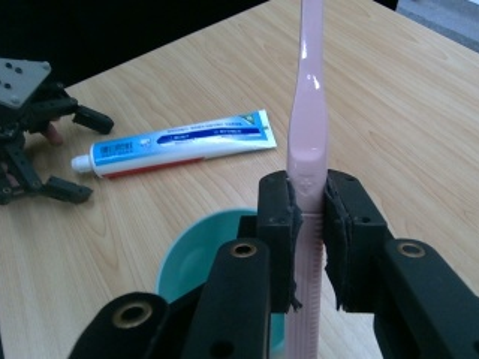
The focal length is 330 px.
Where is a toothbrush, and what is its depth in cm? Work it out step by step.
Position in the image: (307, 121)
Edge pixels: (289, 179), (325, 179)
Apparent size = 325 − 289 = 36 px
True size ≈ 1.0 cm
Depth = focal length × true size / apparent size = 330 × 1.0 / 36 = 9.2 cm
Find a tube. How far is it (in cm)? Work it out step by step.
Position in the image: (240, 133)
Edge pixels: (72, 167), (270, 128)
Apparent size = √((270 − 72)² + (167 − 128)²) = 202 px
True size ≈ 21.0 cm
Depth = focal length × true size / apparent size = 330 × 21.0 / 202 = 34.3 cm
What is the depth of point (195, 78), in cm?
43.9
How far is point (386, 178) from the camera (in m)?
0.33
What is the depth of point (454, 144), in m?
0.34
